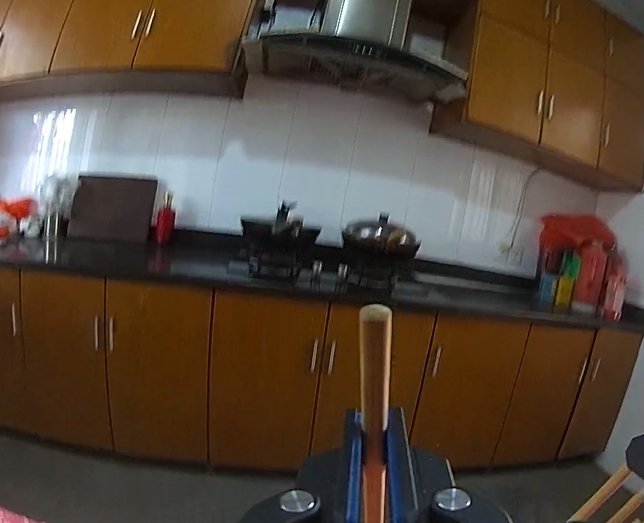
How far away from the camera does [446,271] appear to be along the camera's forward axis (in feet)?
6.45

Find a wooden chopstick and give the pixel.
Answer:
(374,367)

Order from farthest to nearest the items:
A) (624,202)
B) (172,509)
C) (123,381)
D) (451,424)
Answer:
1. (624,202)
2. (451,424)
3. (123,381)
4. (172,509)

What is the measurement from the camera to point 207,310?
1289 mm

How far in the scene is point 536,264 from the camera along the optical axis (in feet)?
6.67

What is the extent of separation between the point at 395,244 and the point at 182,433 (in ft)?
3.46

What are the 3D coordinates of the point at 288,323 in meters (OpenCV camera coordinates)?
(-0.110, 0.199, 1.326)

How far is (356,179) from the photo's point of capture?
1875 mm

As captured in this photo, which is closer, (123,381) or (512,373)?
(123,381)

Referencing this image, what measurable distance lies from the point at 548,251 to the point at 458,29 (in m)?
1.23

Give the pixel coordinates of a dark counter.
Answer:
(214,267)

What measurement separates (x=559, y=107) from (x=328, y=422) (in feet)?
5.53

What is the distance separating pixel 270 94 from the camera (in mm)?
1786

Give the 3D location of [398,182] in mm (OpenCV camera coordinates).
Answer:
(354, -380, 1900)

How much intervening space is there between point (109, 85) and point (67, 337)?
1085mm

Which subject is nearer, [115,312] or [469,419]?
[115,312]

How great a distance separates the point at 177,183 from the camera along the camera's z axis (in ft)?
5.84

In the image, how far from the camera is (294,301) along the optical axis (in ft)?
4.33

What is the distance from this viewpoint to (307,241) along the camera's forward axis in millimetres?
1542
